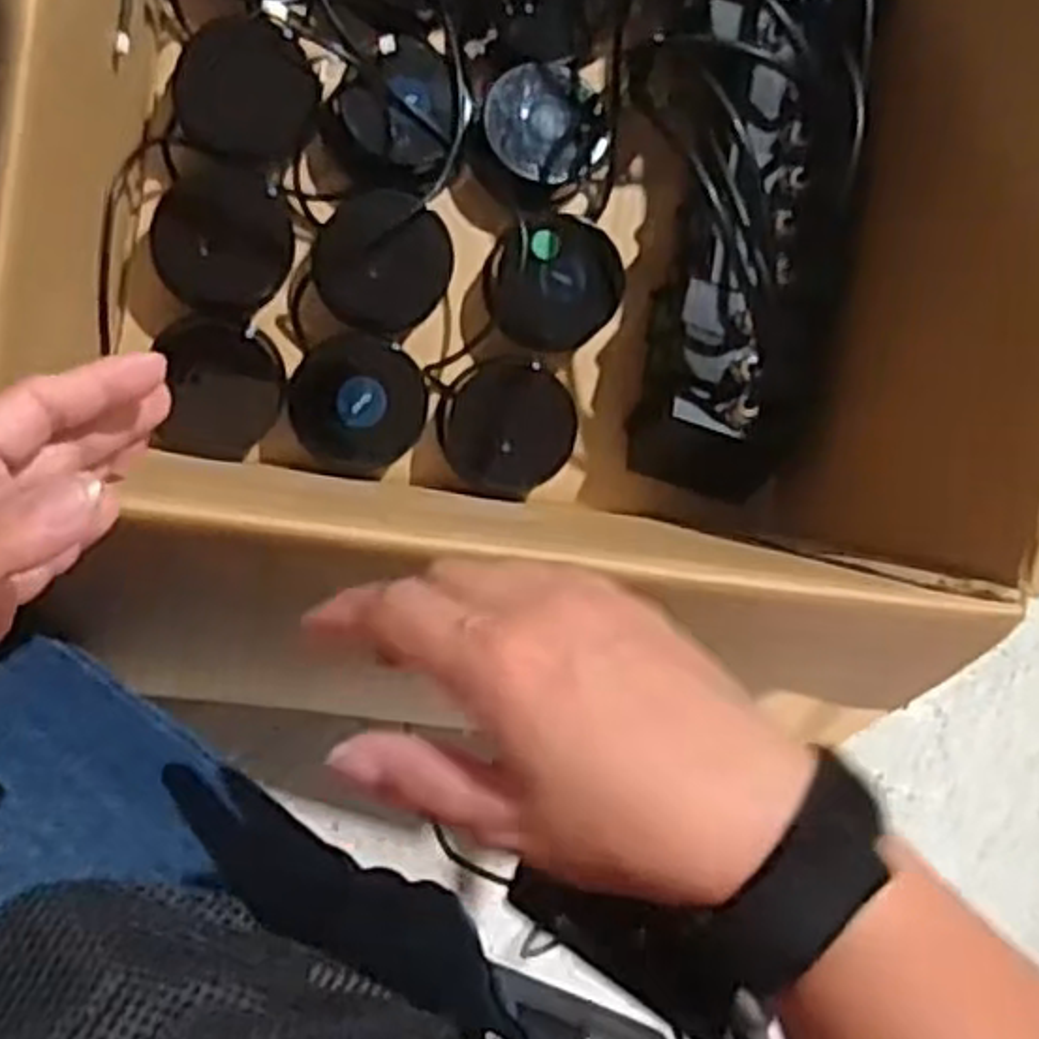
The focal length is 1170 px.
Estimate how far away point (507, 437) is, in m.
0.627
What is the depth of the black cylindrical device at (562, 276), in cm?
63.6
